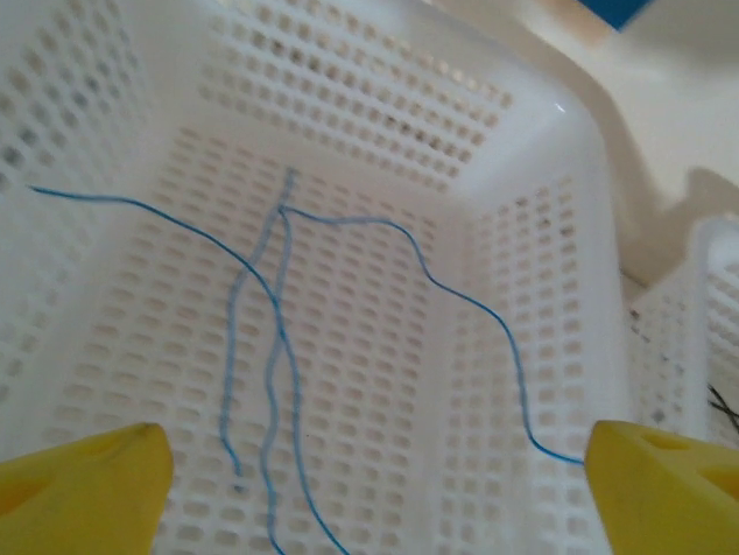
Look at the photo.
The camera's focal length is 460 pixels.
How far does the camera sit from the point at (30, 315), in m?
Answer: 0.189 m
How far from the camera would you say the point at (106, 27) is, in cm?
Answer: 19.0 cm
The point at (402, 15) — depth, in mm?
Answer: 225 mm
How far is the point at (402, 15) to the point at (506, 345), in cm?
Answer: 17.4 cm
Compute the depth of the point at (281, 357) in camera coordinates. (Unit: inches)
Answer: 9.4 in
